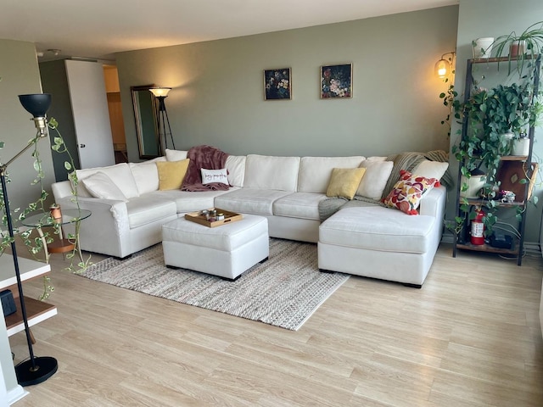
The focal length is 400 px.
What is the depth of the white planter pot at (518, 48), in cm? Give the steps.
Opposite edges: (516, 40), (516, 57)
True span: about 13.9 cm
Apparent span = 57 - 40 = 17 px
Depth = focal length * true span / apparent span = 400 * 13.9 / 17 = 327.1 cm
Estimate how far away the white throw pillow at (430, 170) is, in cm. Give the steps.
Opposite edges: (414, 167), (445, 172)
True span: about 28.5 cm
Apparent span = sqrt((445 - 414)^2 + (172 - 167)^2) = 31 px
Depth = focal length * true span / apparent span = 400 * 28.5 / 31 = 367.7 cm
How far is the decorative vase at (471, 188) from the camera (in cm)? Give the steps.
Opposite edges: (460, 182), (485, 182)
True span: about 22.1 cm
Apparent span = 485 - 460 = 25 px
Depth = focal length * true span / apparent span = 400 * 22.1 / 25 = 353.6 cm
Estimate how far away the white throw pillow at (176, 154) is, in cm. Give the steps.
Opposite edges: (165, 154), (187, 156)
True span: about 28.5 cm
Apparent span = sqrt((187 - 165)^2 + (156 - 154)^2) = 22 px
Depth = focal length * true span / apparent span = 400 * 28.5 / 22 = 518.2 cm
